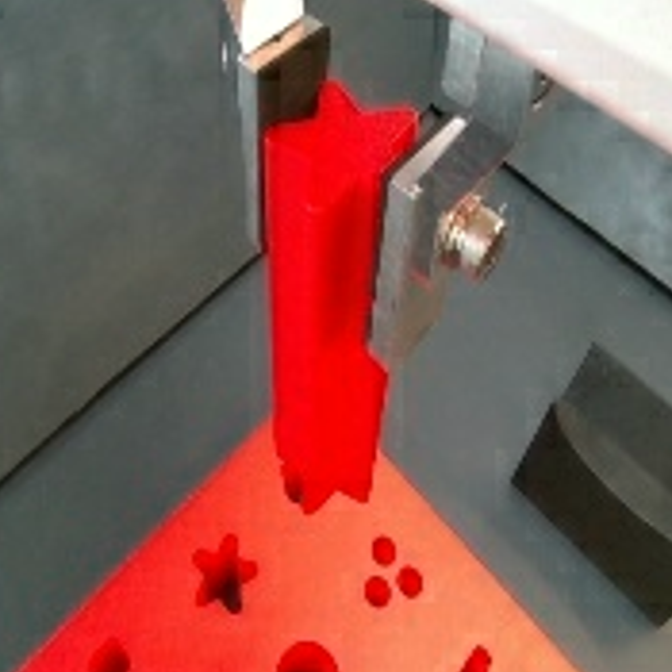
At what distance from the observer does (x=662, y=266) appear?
55.5cm

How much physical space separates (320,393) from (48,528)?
0.31m

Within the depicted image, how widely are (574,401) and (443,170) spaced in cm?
40.3

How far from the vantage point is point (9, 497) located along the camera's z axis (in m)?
0.39

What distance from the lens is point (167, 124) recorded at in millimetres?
461

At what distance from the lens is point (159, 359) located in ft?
1.50

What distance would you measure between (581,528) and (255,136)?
1.183ft

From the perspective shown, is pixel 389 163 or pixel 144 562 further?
pixel 144 562

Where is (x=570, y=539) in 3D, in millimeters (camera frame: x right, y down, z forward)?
(165, 108, 426)

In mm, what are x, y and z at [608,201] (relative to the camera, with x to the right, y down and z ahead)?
(247, -91, 567)

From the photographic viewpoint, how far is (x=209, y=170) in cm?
48.7

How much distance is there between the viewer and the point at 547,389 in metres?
0.49

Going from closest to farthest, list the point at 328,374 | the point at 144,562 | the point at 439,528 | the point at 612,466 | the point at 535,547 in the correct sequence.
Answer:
1. the point at 328,374
2. the point at 144,562
3. the point at 439,528
4. the point at 535,547
5. the point at 612,466

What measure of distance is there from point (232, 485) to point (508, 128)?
0.28 m

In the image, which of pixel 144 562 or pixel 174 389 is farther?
pixel 174 389

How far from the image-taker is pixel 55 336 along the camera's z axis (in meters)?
0.41

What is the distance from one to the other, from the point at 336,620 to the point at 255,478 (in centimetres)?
8.1

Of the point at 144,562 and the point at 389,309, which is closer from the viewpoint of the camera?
the point at 389,309

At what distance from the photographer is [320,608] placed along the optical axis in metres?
0.33

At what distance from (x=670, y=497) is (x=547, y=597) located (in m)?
0.12

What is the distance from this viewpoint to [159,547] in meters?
0.33

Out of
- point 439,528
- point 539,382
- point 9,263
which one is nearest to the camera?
point 439,528

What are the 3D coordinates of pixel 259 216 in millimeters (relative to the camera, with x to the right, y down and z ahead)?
(-18, -21, 143)
